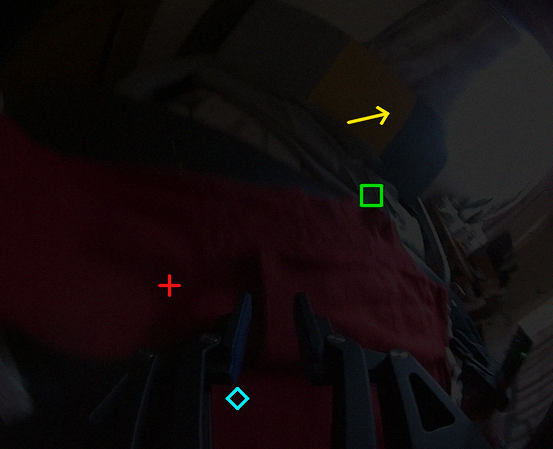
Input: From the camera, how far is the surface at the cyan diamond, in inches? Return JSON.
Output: {"result_in": 4.9}
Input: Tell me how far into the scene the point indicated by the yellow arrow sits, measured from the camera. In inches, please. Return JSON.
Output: {"result_in": 25.5}
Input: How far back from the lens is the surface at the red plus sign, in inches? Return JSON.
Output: {"result_in": 5.7}
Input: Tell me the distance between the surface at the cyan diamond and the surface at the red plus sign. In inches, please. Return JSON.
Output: {"result_in": 4.0}
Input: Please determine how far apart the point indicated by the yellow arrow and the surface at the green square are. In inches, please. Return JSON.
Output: {"result_in": 14.9}
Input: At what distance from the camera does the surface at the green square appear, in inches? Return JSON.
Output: {"result_in": 25.3}
